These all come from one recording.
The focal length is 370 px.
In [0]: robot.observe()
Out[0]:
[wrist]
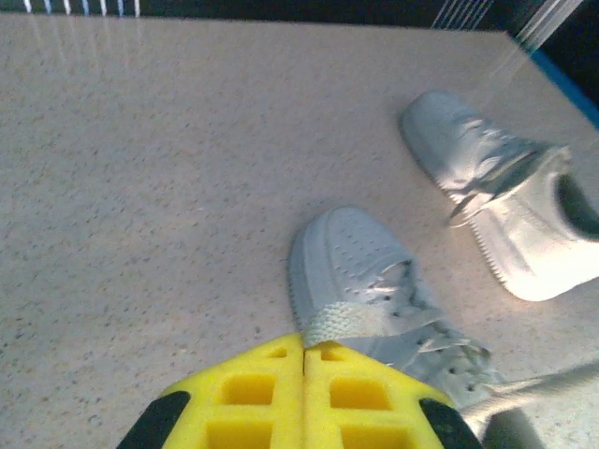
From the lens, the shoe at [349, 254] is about 11.3 inches away.
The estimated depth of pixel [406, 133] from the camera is 18.2 inches.
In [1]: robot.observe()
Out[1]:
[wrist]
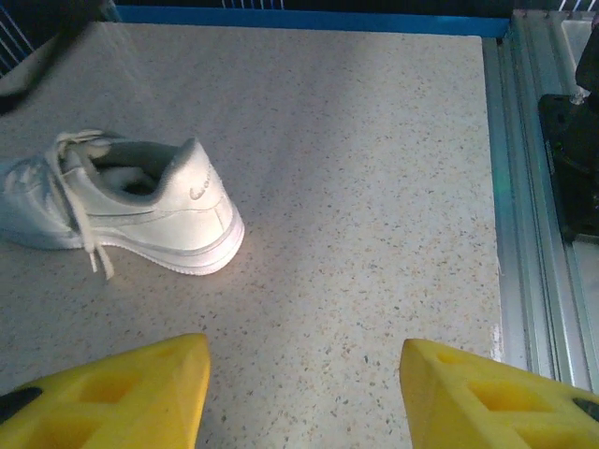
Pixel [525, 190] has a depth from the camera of 13.9 inches.
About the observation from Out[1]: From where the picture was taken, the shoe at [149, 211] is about 10.1 inches away.
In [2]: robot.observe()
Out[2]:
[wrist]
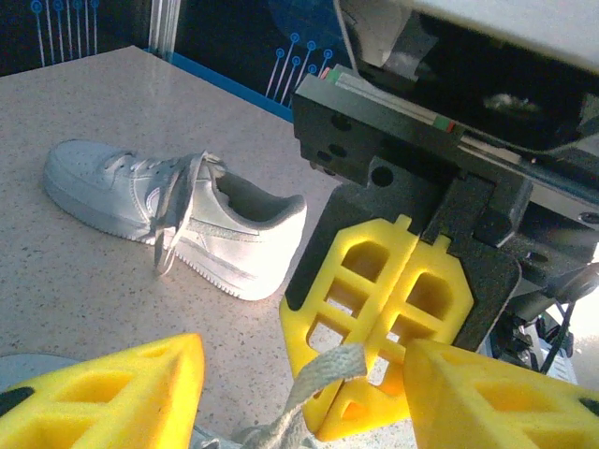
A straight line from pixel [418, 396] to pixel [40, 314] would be 12.7 inches long.
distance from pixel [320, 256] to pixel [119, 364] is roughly 2.1 inches
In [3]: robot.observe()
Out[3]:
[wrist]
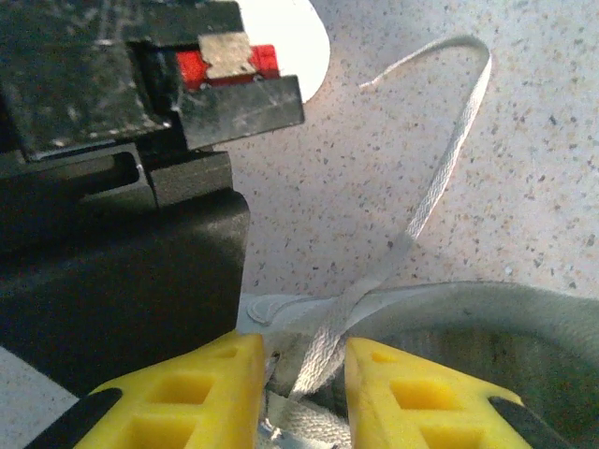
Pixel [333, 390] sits 4.4 inches from the camera.
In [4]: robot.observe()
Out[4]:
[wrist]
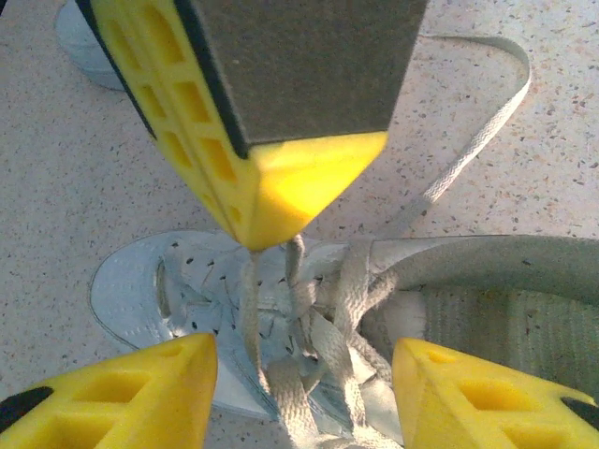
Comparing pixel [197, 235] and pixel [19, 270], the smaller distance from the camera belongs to pixel [197, 235].
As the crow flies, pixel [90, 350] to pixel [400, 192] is 9.6 inches.
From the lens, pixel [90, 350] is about 10.4 inches away.
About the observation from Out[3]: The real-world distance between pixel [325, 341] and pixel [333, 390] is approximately 0.6 inches.
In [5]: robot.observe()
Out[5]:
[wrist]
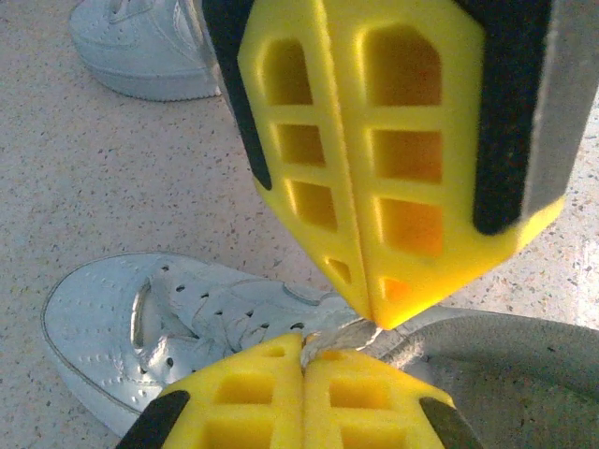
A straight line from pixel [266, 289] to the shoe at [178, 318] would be 1.5 inches long.
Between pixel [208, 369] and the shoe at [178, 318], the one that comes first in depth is pixel [208, 369].
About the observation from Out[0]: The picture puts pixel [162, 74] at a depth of 15.9 inches.
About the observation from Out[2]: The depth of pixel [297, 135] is 4.9 inches.
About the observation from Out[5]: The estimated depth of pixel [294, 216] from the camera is 2.9 inches.
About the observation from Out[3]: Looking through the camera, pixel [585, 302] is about 3.9 inches away.
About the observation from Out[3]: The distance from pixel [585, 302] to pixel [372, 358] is 2.6 inches.
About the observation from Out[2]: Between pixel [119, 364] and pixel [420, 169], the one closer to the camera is pixel [119, 364].
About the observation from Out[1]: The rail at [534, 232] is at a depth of 12.8 inches.
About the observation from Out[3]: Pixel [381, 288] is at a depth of 8.4 inches.
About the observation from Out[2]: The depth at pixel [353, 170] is 5.0 inches.
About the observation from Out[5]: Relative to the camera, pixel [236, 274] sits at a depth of 6.6 inches.
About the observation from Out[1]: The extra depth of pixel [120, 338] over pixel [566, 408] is 9.3 inches.
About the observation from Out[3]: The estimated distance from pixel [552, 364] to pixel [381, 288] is 3.5 inches.
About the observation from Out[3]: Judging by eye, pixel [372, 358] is 3.1 inches from the camera.
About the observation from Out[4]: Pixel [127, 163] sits 11.9 inches from the camera.
